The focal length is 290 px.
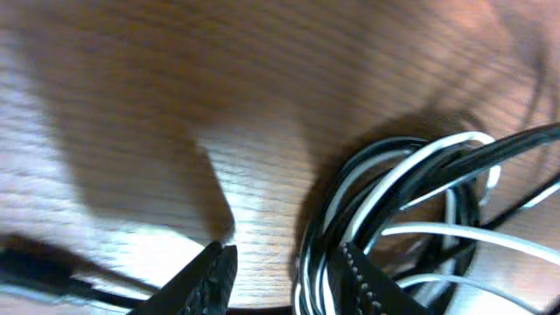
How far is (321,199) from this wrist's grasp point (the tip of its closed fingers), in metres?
0.03

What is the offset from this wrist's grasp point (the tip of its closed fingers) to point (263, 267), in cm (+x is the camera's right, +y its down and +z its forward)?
(-0.6, 0.9, 1.6)

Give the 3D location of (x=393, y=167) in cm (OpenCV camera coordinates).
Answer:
(4.1, 0.4, 10.5)

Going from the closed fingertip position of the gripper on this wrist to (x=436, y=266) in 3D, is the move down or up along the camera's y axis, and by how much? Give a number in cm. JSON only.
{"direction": "down", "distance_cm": 1.8}

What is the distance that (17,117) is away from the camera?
6.3 cm

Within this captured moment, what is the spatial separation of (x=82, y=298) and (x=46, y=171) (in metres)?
0.05

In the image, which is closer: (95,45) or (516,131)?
(95,45)

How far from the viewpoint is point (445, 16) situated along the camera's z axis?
3.33 inches

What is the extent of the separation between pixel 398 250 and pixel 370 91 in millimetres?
83

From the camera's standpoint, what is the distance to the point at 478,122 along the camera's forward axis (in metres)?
0.11

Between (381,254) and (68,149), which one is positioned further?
(381,254)

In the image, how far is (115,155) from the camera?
7.4 cm

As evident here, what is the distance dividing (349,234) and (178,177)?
0.06 metres

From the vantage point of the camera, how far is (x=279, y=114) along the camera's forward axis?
8.3 centimetres

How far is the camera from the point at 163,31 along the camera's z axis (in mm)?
64

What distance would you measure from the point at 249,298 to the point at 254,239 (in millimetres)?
33

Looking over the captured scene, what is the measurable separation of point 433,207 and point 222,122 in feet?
0.33

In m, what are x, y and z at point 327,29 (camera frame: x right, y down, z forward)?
(0.012, -0.034, 0.075)

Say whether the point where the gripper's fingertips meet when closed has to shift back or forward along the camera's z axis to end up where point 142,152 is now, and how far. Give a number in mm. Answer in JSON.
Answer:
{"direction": "back", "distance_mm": 20}

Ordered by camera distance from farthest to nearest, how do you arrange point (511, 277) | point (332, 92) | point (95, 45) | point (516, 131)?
1. point (511, 277)
2. point (516, 131)
3. point (332, 92)
4. point (95, 45)

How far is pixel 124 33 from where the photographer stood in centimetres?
6.2

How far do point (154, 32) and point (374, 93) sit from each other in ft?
0.21

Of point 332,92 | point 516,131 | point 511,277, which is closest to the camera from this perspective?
point 332,92

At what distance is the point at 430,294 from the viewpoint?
142mm

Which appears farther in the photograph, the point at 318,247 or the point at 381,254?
the point at 381,254

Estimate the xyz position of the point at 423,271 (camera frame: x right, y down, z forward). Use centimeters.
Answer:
(6.9, 5.5, 13.7)

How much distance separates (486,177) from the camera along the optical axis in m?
0.13
